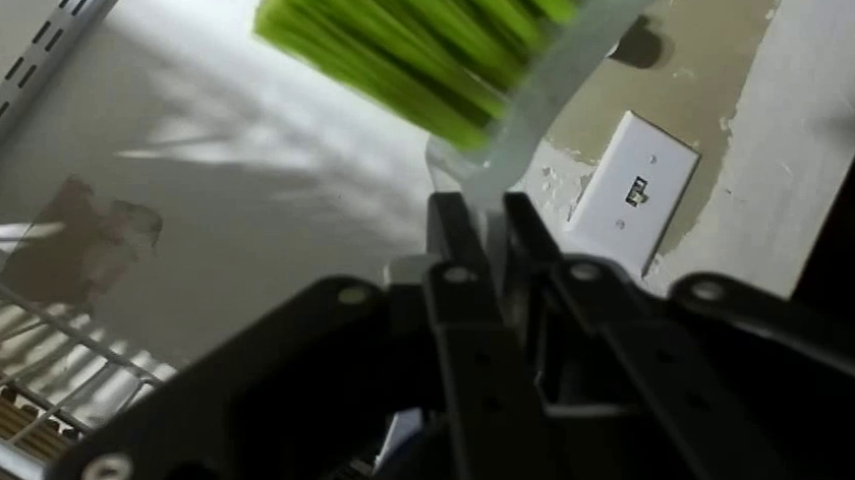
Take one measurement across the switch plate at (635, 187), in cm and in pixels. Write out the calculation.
Actual span: about 6.8 cm
Edge pixels: (592, 178), (669, 219)
Span in the image = sqrt((669 - 592)^2 + (219 - 178)^2) = 87 px
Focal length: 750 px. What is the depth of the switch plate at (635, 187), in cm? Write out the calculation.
Distance from the camera = focal length * actual span / span in the image = 750 * 6.8 / 87 = 58.6 cm
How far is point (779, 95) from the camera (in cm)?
61.2
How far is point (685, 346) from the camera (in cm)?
9.9
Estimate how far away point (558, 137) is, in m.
0.58
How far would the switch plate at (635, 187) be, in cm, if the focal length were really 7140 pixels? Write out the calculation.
Distance from the camera = focal length * actual span / span in the image = 7140 * 6.8 / 87 = 558.1 cm
